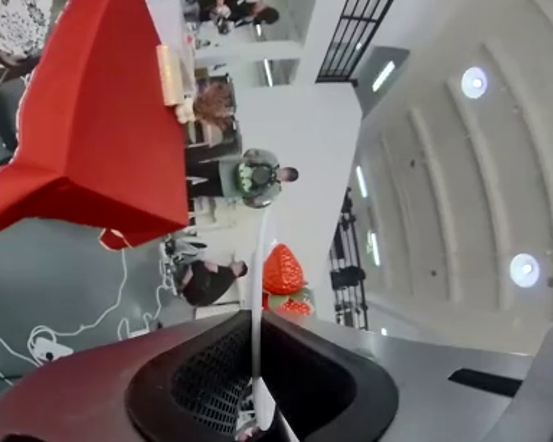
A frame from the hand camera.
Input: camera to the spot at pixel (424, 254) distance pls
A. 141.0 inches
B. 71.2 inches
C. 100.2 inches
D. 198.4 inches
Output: D
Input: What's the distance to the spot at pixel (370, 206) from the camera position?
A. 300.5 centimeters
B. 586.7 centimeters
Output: B
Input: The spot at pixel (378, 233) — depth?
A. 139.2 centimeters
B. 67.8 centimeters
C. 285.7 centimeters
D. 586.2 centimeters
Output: D
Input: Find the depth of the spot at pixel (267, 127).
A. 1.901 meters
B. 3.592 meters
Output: B
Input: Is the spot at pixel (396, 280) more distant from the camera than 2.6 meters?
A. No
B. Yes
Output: B
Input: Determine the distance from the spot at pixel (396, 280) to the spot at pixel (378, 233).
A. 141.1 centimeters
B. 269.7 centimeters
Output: A
